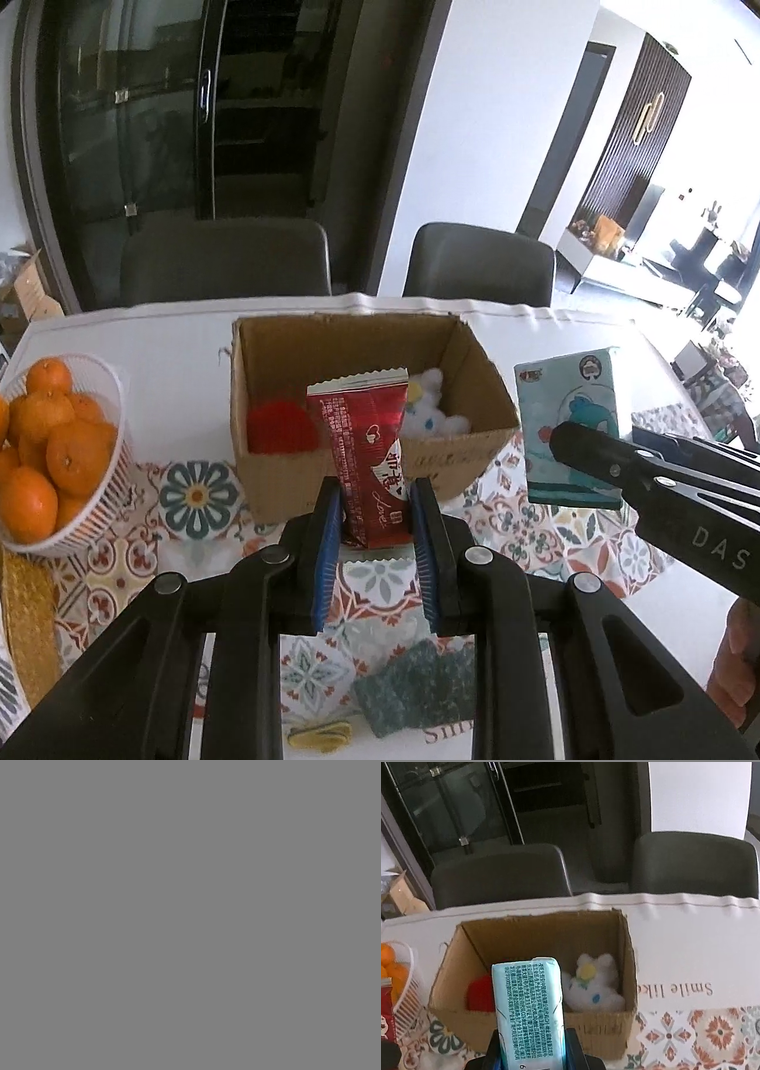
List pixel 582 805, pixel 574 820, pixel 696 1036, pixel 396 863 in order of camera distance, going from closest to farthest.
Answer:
pixel 696 1036
pixel 396 863
pixel 574 820
pixel 582 805

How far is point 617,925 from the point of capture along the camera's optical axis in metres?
0.343

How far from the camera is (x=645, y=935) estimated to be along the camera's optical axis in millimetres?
500

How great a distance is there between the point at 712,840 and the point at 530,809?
9.365 feet

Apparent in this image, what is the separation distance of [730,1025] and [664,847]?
0.426m

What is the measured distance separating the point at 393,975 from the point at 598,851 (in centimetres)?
150.7

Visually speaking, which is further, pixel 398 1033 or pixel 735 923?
pixel 735 923

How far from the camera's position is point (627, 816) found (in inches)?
59.30

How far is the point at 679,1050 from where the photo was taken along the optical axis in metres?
0.322

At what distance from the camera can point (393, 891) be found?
1.433 meters

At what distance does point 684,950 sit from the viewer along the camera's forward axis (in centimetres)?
46.1

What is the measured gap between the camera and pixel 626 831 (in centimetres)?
158.0

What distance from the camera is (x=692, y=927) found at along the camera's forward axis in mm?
503

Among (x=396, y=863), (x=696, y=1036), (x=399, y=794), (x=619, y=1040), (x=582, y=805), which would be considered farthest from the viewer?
(x=582, y=805)

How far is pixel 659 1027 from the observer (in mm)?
356

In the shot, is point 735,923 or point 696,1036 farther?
point 735,923

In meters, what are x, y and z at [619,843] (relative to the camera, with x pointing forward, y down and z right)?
(1.652, -0.485, 0.325)

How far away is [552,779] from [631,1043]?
3.072m

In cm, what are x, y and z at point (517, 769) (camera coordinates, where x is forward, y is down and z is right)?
(270.8, -179.5, -54.6)

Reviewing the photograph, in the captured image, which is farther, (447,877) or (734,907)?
(447,877)

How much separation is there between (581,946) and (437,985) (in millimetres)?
207

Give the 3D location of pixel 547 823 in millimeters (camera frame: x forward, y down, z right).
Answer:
(2850, -1082, -239)

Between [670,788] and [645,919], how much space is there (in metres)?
0.974
